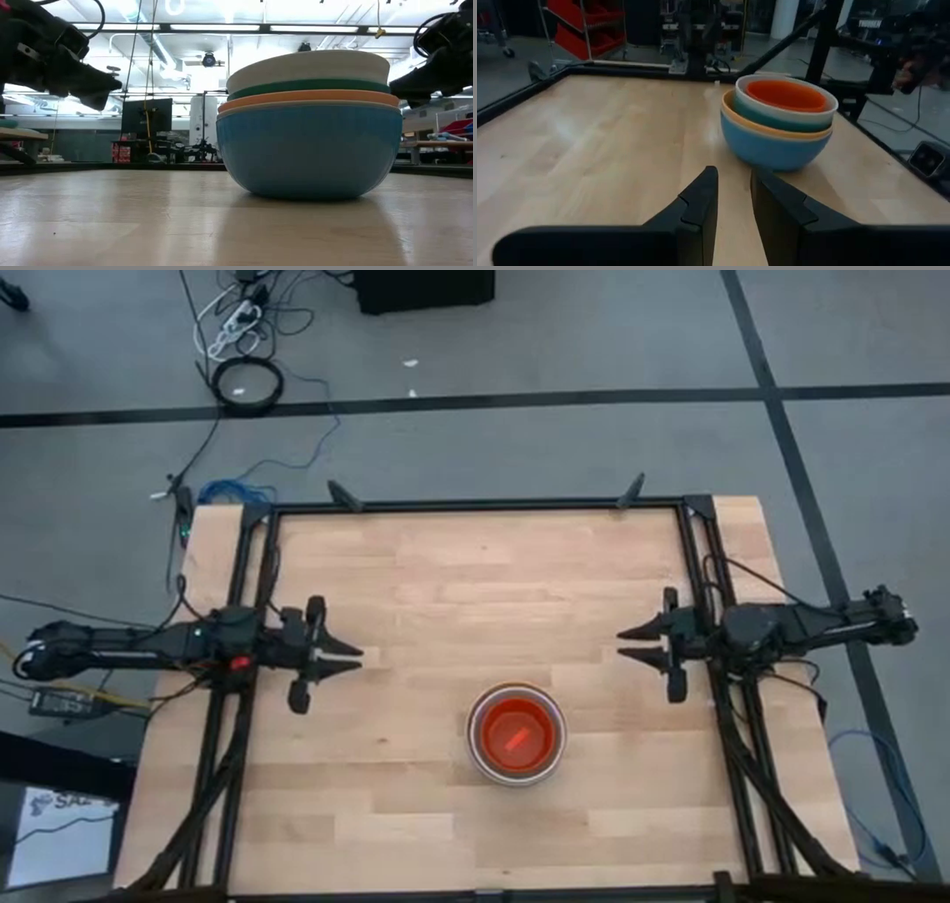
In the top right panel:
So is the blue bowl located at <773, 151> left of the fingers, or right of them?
right
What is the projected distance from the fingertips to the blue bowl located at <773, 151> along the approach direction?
7.8 in
